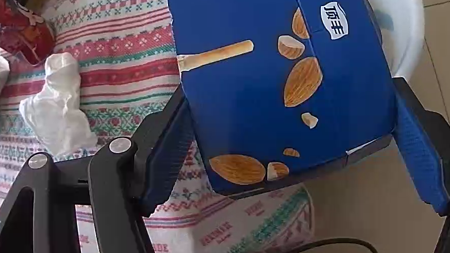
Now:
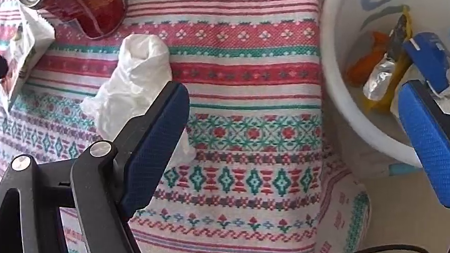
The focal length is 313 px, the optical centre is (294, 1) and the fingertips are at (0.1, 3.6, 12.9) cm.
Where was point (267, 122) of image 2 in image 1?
[144, 109]
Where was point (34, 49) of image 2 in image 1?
out of view
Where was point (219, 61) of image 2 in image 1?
[113, 66]
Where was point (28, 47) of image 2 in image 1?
out of view
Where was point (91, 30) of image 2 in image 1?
[32, 58]
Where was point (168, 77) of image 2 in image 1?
[76, 82]
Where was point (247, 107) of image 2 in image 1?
[132, 99]
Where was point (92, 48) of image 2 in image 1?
[35, 73]
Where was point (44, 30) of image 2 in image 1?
[2, 65]
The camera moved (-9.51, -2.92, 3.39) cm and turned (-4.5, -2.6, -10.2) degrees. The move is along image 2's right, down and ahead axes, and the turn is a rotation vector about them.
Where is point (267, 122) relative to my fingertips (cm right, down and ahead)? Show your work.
Match in image 1: (144, 109)
Lens distortion: too large to triangulate
Estimated depth ≈ 17.7 cm
Right of the camera ≈ -1.7 cm
Down from the camera ≈ 7.2 cm
Offset = (right, down, depth) − fingertips = (-1.7, 7.2, 17.7) − (0.1, 3.6, 12.9) = (-1.8, 3.6, 4.8) cm
Between the fingers? no
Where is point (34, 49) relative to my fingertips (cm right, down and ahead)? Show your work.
Match in image 1: out of view, so can't triangulate
Estimated depth ≈ 18.6 cm
Right of the camera ≈ -21.2 cm
Down from the camera ≈ 3.9 cm
Offset = (right, down, depth) − fingertips = (-21.2, 3.9, 18.6) − (0.1, 3.6, 12.9) = (-21.3, 0.3, 5.7) cm
Between the fingers? no
